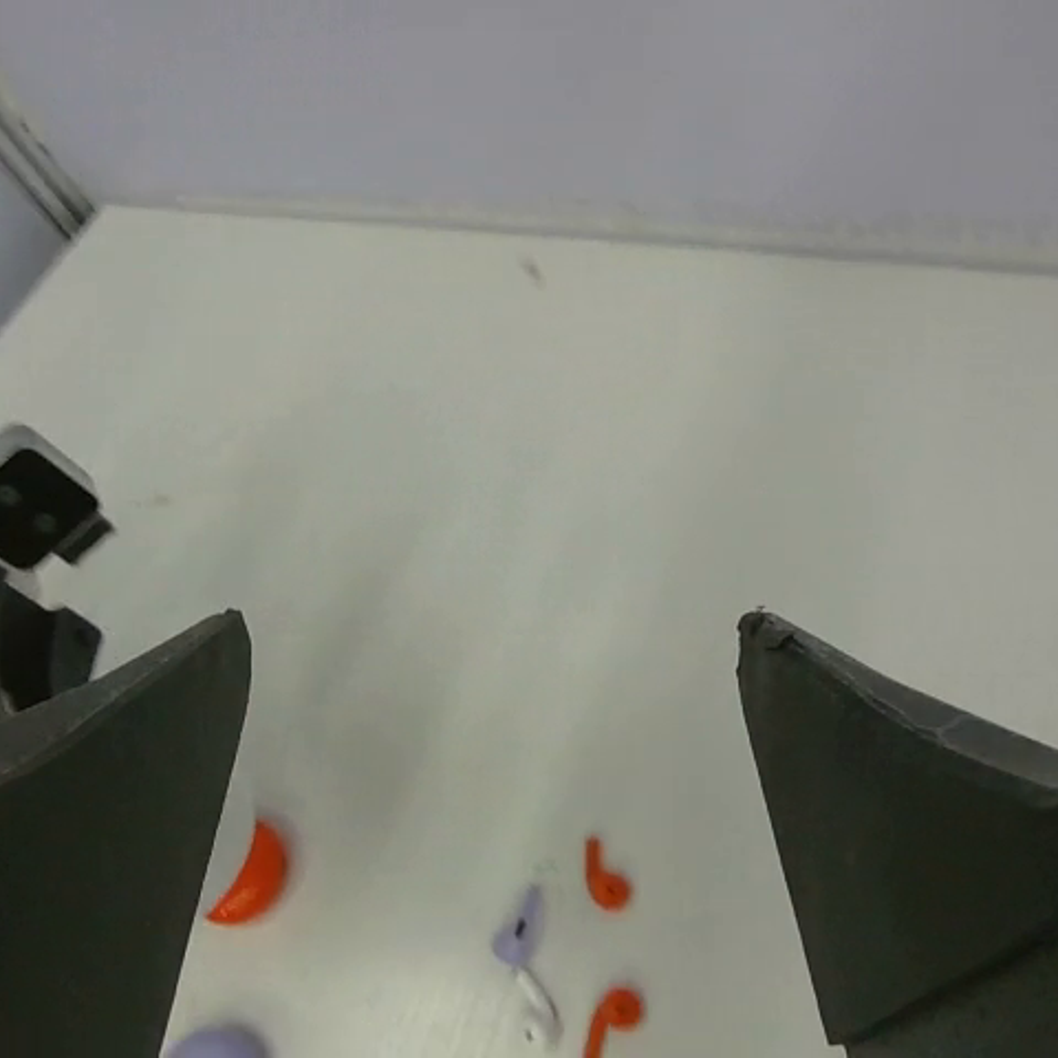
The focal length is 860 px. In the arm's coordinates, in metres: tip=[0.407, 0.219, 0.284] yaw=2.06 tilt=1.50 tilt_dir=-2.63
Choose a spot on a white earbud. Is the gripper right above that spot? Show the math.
White earbud: at (543, 1023)
Going straight down, the gripper lands at: (666, 924)
Offset right in the image ≈ -0.054 m
Offset up in the image ≈ -0.036 m
Image right, in the arm's axes = (cos(yaw), sin(yaw)) = (cos(2.06), sin(2.06)) = (-0.470, 0.883)
Image up, in the arm's axes = (-sin(yaw), cos(yaw)) = (-0.883, -0.470)
Move = offset right × image right + offset up × image up = -0.054 × (-0.470, 0.883) + (-0.036) × (-0.883, -0.470) = (0.057, -0.031) m
New position = tip + move = (0.407, 0.219) + (0.057, -0.031) = (0.464, 0.188) m
Distance to move = √(0.057² + (-0.031)²) = 0.065 m
Lined up (within 0.02 m)? 0.065 ≥ 0.02, so no
